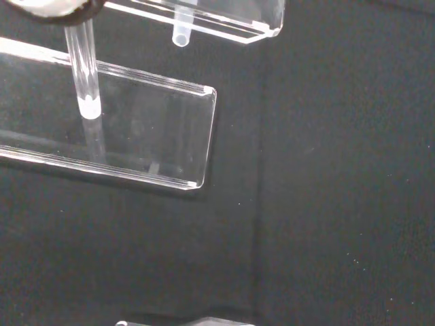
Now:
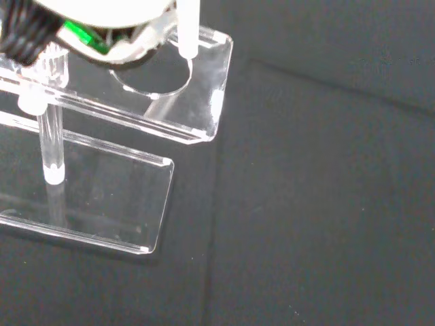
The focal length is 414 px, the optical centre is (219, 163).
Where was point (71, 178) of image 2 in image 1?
[107, 112]
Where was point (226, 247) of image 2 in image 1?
[278, 180]
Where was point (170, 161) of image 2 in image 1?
[212, 89]
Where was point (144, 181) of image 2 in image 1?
[185, 113]
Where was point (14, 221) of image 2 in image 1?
[53, 160]
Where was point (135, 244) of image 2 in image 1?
[182, 179]
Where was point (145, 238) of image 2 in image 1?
[192, 172]
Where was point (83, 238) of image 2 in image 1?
[127, 174]
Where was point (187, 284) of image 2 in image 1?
[239, 220]
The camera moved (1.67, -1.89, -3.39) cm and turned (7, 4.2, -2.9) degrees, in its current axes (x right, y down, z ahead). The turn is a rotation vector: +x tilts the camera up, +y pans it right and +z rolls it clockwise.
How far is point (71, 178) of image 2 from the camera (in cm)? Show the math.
Match in image 1: (107, 112)
Lens distortion: small
Without the rotation = (107, 112) rotated by (-7, -4.2, 2.9) degrees = (76, 156)
Parallax in y = 156 - 178 = -22 px
Pixels from centre = 156 - 163 = -7 px
Depth = (focal length * move down - pixels from centre * move ahead) / parallax = (414 * (-1.89) - (-7) * (-3.39)) / (-22) = (-782.46 - 23.73) / (-22) = -806.19 / (-22) = 36.6 cm
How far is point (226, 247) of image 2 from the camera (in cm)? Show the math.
Match in image 1: (278, 180)
Lens distortion: small
Without the rotation = (278, 180) rotated by (-7, -4.2, 2.9) degrees = (246, 233)
Parallax in x = 246 - 226 = 20 px
Pixels from centre = 246 - 219 = 27 px
Depth = (focal length * move right - pixels from centre * move ahead) / parallax = (414 * 1.67 - 27 * (-3.39)) / 20 = (691.38 - (-91.53)) / 20 = 782.91 / 20 = 39.1 cm
